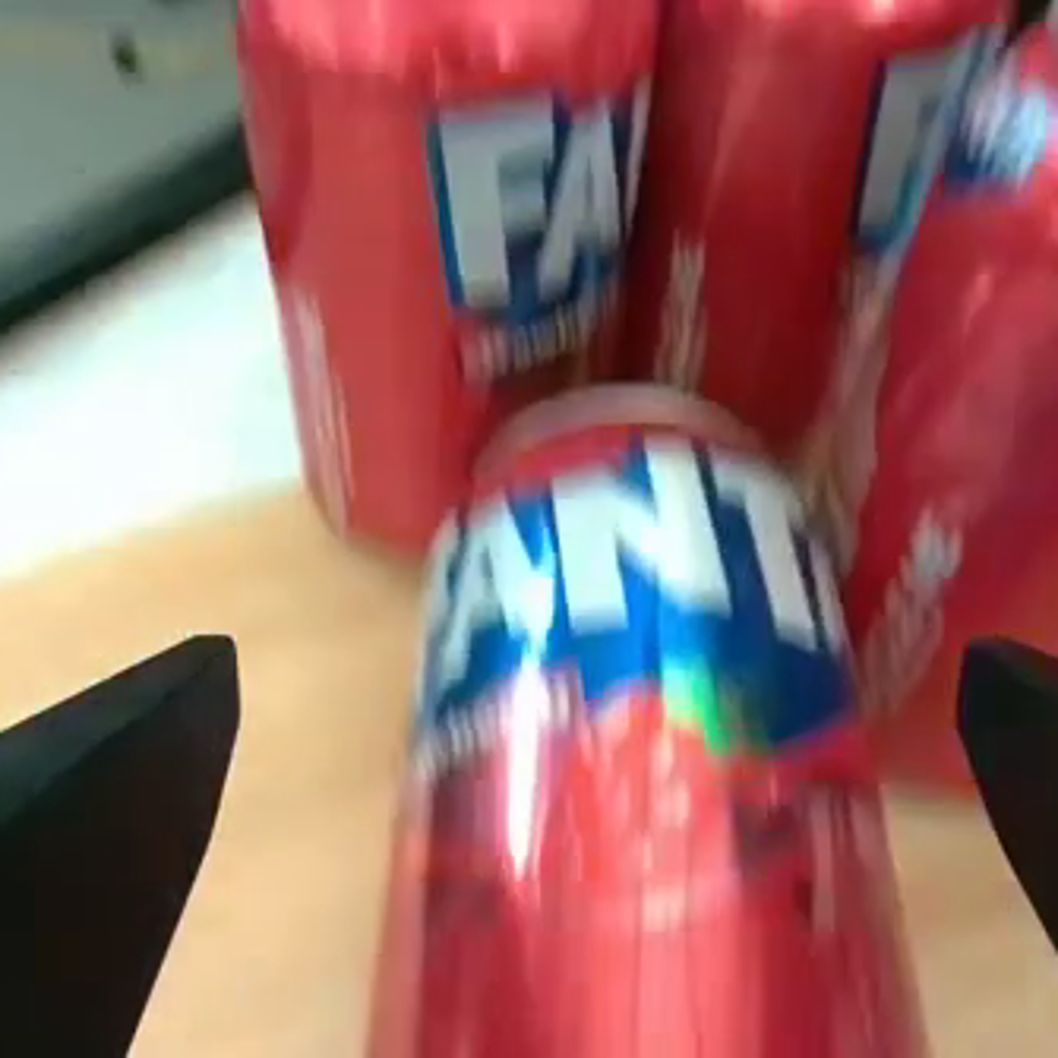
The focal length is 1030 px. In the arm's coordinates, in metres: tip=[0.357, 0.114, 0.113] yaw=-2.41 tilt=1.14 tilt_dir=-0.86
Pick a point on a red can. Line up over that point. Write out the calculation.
Red can: at (443, 36)
Spot straight below the gripper: (584, 727)
Offset right in the image ≈ -0.019 m
Offset up in the image ≈ 0.073 m
Image right, in the arm's axes = (cos(yaw), sin(yaw)) = (cos(-2.41), sin(-2.41)) = (-0.744, -0.668)
Image up, in the arm's axes = (-sin(yaw), cos(yaw)) = (0.668, -0.744)
Move = offset right × image right + offset up × image up = -0.019 × (-0.744, -0.668) + 0.073 × (0.668, -0.744) = (0.063, -0.042) m
Goal = tip + move = (0.357, 0.114) + (0.063, -0.042) = (0.420, 0.072) m
Length of the move = √(0.063² + (-0.042)²) = 0.076 m
Lined up already (within 0.02 m)? 0.076 ≥ 0.02, so no
